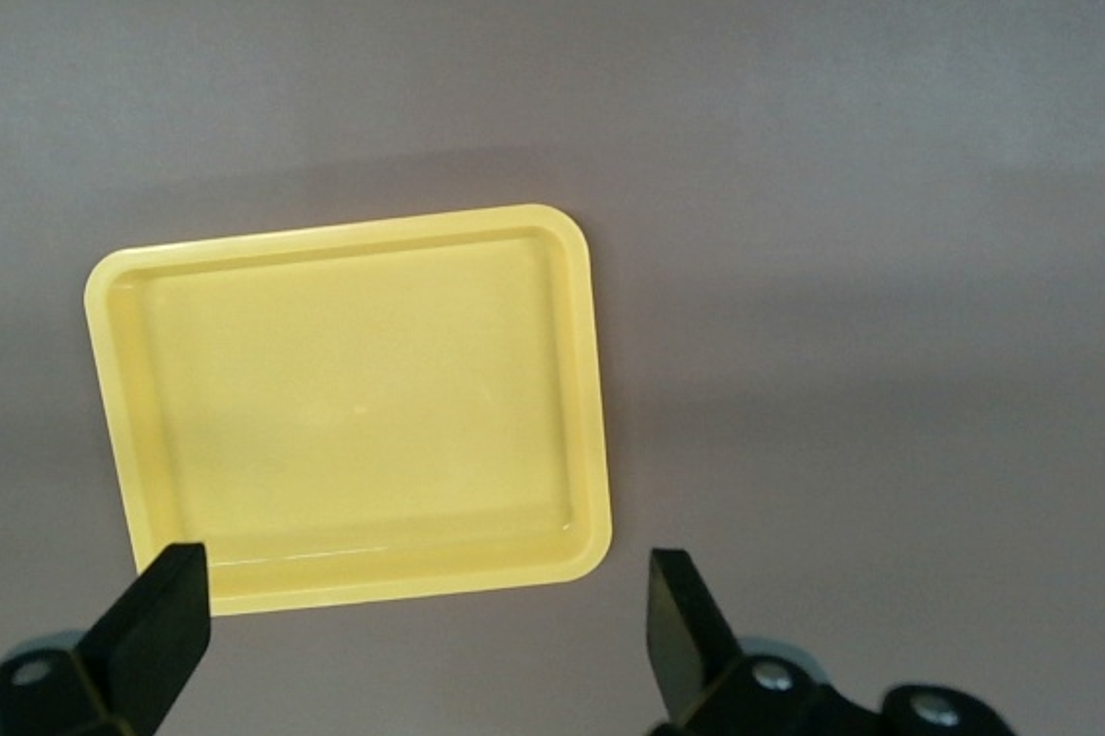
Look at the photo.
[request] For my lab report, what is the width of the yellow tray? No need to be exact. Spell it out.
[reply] thirty-three centimetres
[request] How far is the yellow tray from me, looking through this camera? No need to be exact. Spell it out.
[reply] fifty-three centimetres
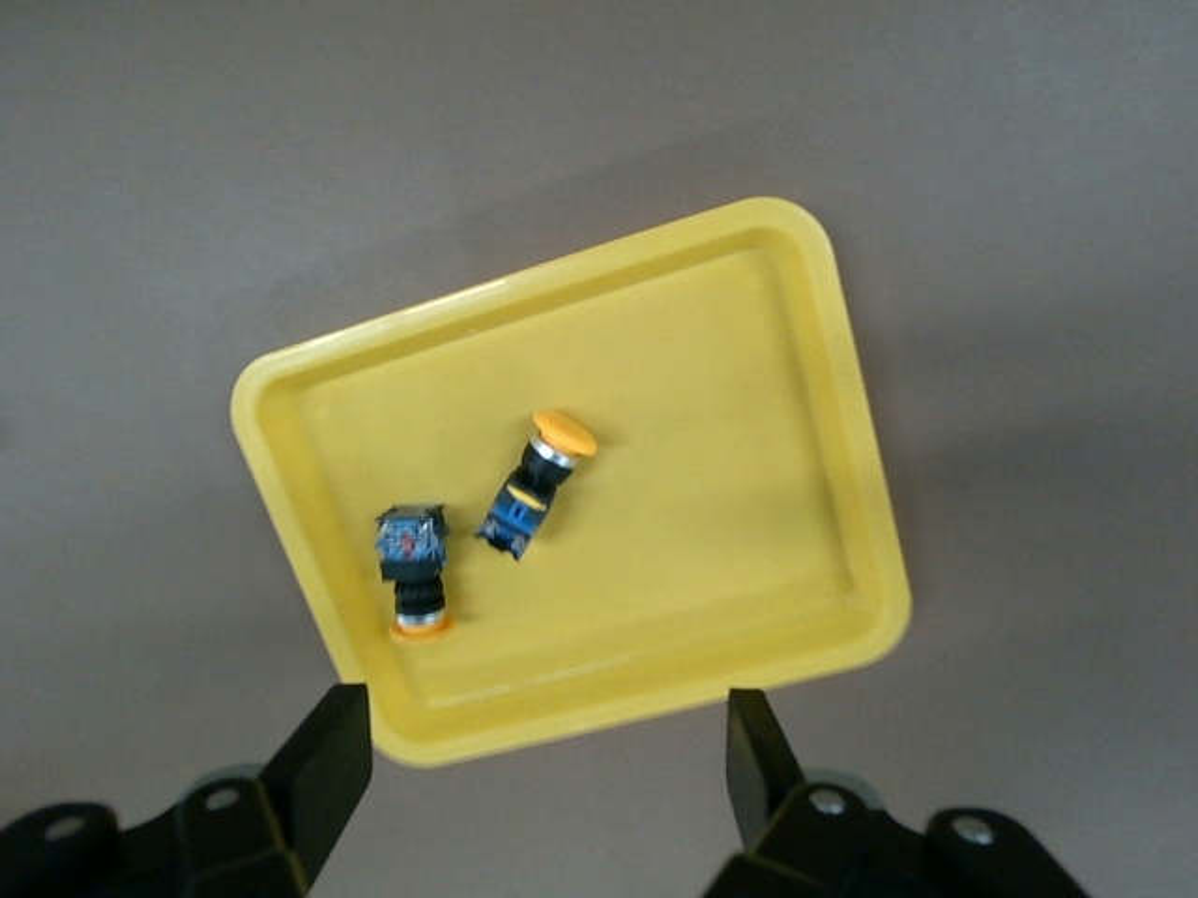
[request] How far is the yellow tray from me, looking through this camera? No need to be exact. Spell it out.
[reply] forty-three centimetres
